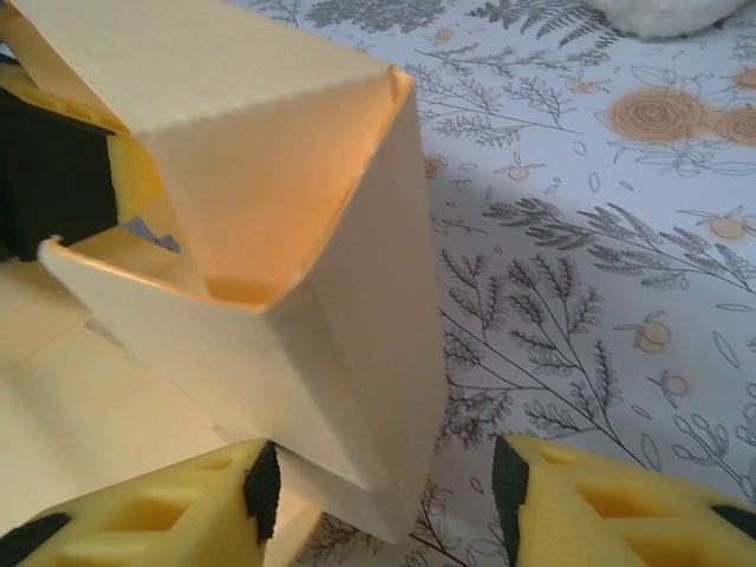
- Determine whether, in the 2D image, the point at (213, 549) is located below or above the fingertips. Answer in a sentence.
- In the 2D image, the point at (213, 549) is below the fingertips.
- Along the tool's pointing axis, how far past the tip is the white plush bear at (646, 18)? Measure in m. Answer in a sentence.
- To be level with the white plush bear at (646, 18), the gripper must still advance 0.213 m.
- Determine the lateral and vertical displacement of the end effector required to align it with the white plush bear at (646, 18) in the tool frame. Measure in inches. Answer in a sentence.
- The sideways and vertical offset from the gripper's axis to the white plush bear at (646, 18) is 5.7 in to the right and 3.8 in up.
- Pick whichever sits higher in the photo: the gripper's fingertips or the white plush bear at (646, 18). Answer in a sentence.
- The white plush bear at (646, 18) is higher in the photo.
